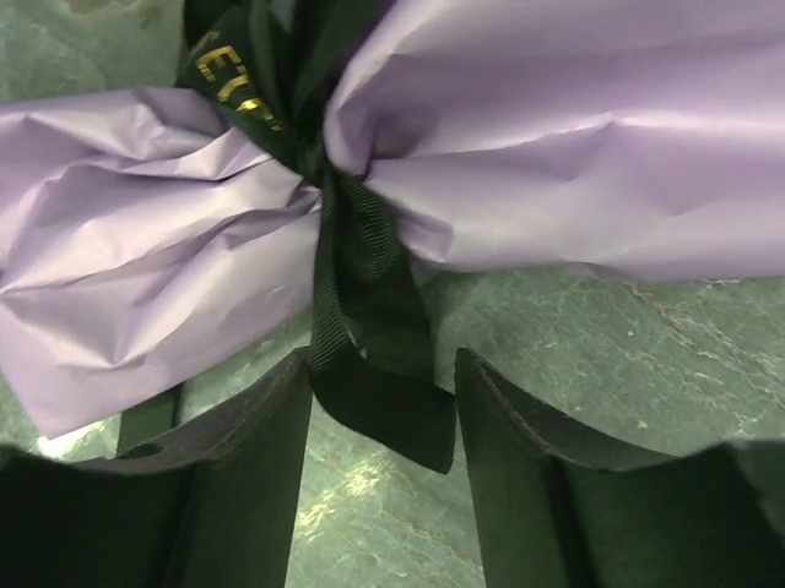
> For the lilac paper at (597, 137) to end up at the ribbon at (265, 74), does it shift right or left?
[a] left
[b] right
[a]
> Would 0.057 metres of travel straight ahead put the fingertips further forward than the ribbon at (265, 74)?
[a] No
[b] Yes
[b]
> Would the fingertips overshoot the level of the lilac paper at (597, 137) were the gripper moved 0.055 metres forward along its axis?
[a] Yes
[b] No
[a]
